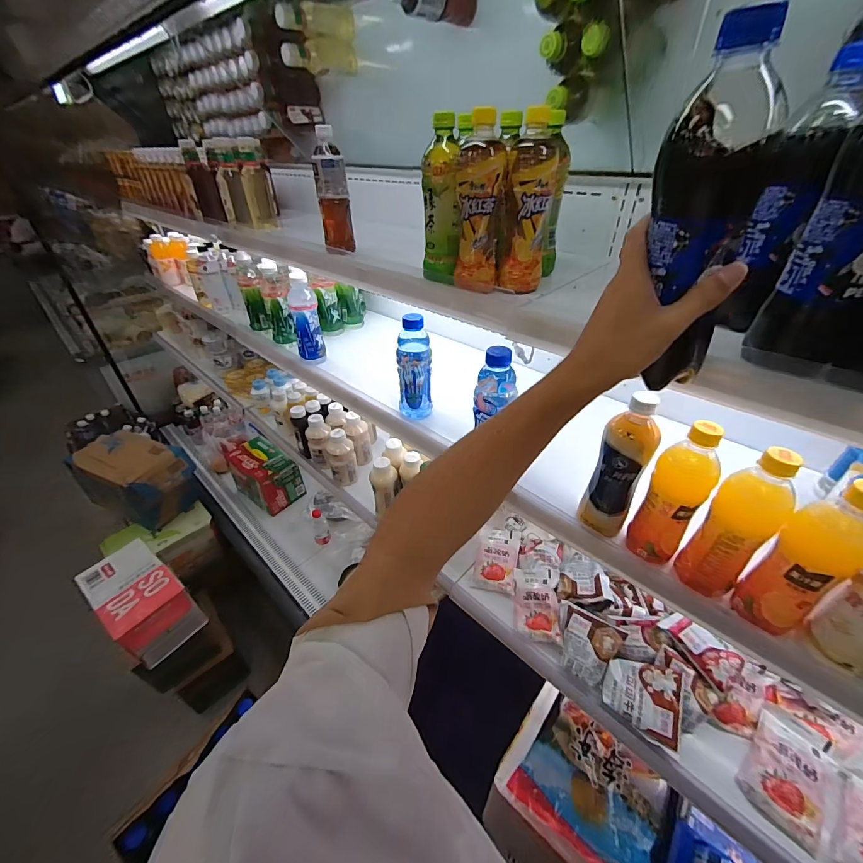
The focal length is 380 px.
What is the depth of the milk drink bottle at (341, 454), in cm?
100.9
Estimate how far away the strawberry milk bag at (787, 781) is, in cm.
54.0
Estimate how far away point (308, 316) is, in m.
0.915
